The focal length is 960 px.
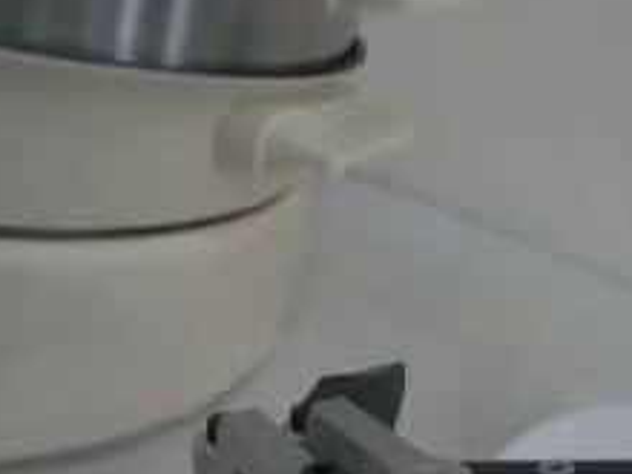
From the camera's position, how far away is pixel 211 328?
1.239 ft

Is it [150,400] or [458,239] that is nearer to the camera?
[150,400]

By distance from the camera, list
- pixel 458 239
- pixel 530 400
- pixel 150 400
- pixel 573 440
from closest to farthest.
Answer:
1. pixel 150 400
2. pixel 573 440
3. pixel 530 400
4. pixel 458 239

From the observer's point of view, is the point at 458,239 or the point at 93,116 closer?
the point at 93,116

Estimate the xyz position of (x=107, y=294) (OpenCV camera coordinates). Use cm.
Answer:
(-6.4, 1.8, 33.8)

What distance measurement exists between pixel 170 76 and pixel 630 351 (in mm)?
356

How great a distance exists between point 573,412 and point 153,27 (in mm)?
290

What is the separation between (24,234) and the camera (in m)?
0.319

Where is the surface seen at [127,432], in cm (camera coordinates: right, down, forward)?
(-6.3, 6.8, 37.4)

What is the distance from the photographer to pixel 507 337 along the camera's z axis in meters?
0.534

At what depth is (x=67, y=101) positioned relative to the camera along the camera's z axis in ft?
0.983

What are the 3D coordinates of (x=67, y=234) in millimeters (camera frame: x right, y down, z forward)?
(-74, -2, 326)

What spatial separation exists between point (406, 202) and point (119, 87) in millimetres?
412

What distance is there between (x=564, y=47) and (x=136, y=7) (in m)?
0.404

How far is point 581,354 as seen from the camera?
0.534 metres

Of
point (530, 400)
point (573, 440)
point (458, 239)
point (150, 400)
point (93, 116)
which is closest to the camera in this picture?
point (93, 116)

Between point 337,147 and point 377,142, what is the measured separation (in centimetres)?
2.6

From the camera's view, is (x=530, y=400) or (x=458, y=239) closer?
(x=530, y=400)

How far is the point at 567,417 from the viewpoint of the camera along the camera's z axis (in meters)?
0.427

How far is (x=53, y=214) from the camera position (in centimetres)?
31.7

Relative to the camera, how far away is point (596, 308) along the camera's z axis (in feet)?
1.968

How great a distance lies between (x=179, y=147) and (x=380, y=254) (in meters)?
0.292

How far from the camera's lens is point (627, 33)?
60.8 cm
